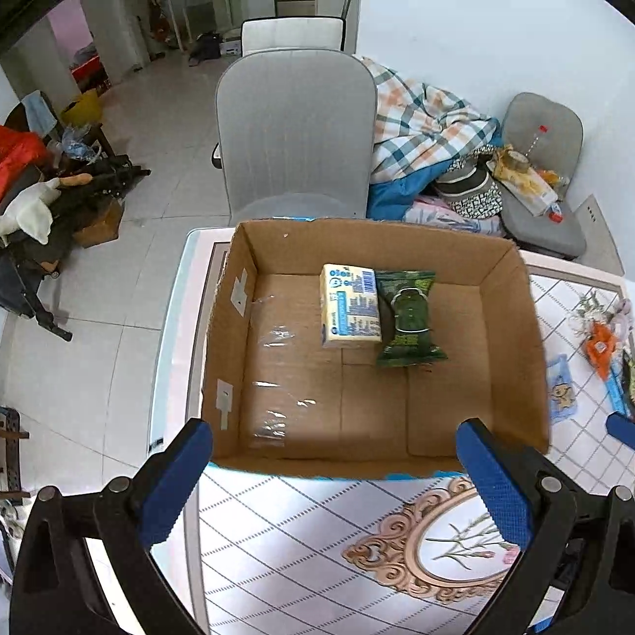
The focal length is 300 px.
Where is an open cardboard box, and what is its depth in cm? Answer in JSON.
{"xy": [517, 343], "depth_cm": 29.1}
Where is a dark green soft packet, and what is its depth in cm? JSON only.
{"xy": [408, 318], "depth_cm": 31.5}
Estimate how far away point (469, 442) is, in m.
0.092
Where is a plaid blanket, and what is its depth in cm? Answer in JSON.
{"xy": [424, 118], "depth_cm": 70.9}
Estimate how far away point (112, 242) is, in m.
1.196
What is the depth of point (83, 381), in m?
0.978
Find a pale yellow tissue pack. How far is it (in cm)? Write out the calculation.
Position in the image: (351, 306)
Endpoints: (321, 304), (378, 302)
Span in pixels = √((378 − 321)² + (304 − 302)²) = 57 px
Physical span ≈ 6.4 cm
Depth = focal length × physical span / span in pixels = 300 × 6.4 / 57 = 33.7 cm
